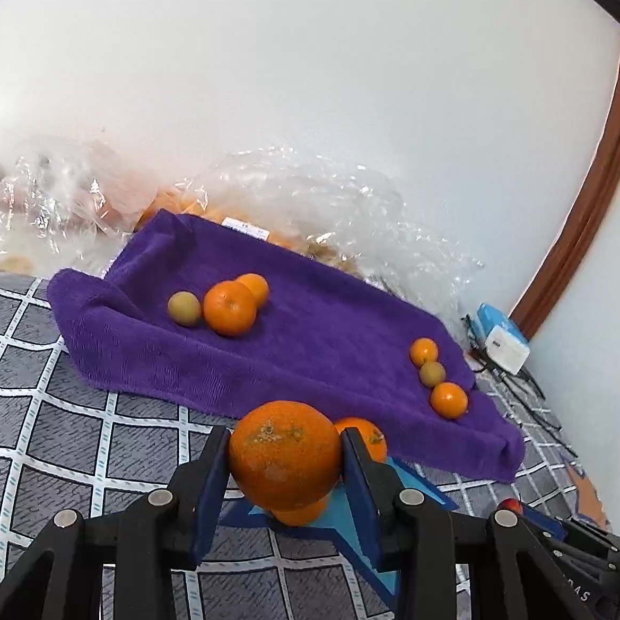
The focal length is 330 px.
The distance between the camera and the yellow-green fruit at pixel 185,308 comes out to 22.0 cm.
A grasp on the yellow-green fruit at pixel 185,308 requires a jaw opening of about 2.4 cm.
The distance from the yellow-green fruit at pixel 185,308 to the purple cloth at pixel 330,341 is 13.6 cm.
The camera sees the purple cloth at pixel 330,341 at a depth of 29.6 cm.
